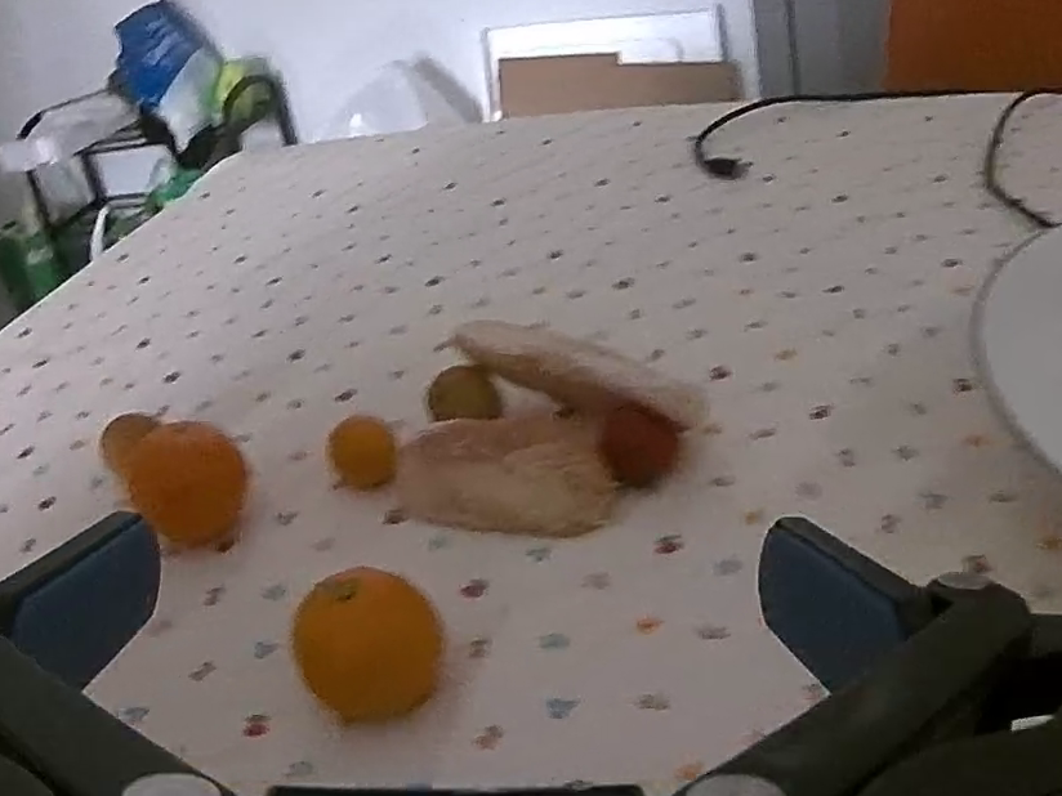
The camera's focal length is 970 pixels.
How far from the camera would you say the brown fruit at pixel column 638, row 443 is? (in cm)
29cm
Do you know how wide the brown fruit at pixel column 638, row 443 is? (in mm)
25mm
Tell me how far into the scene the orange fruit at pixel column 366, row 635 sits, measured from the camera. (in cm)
22cm
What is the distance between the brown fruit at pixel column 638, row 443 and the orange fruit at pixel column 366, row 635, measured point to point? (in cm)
11cm
